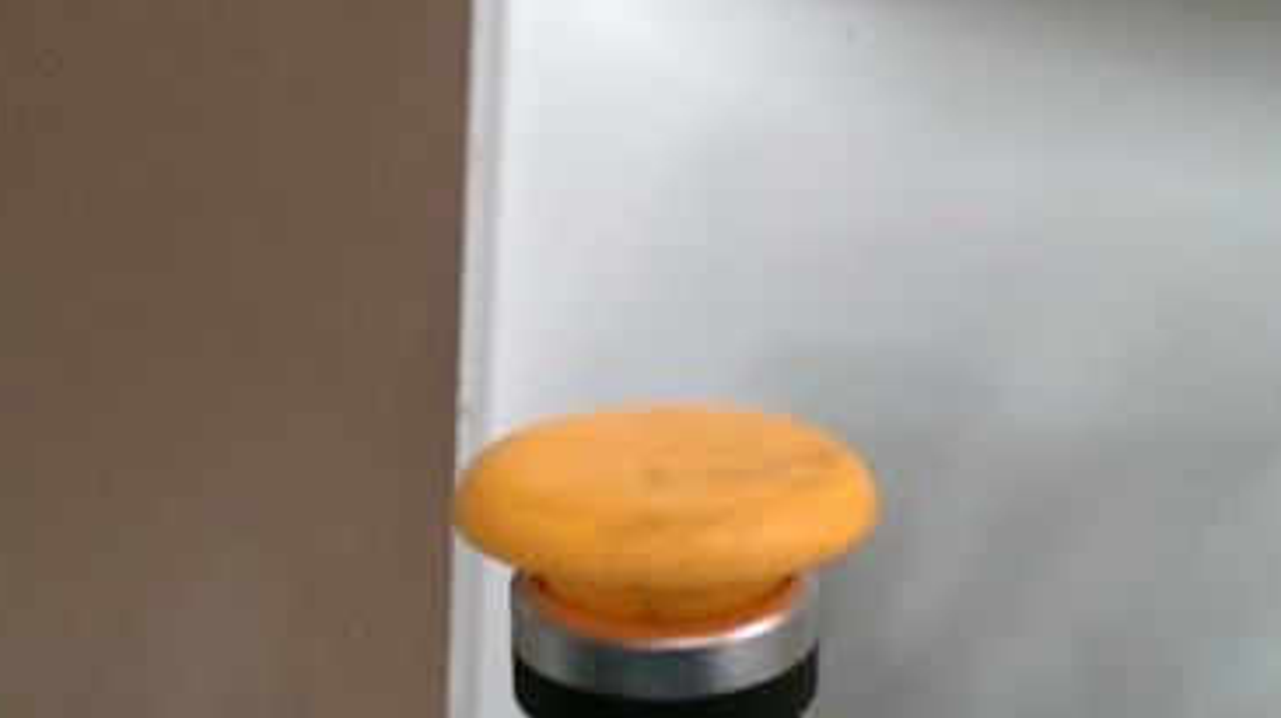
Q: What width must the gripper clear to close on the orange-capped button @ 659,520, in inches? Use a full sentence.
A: The orange-capped button @ 659,520 has a width of 1.6 inches.
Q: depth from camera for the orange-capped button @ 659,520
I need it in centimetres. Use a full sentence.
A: The orange-capped button @ 659,520 is at a depth of 12.6 centimetres.
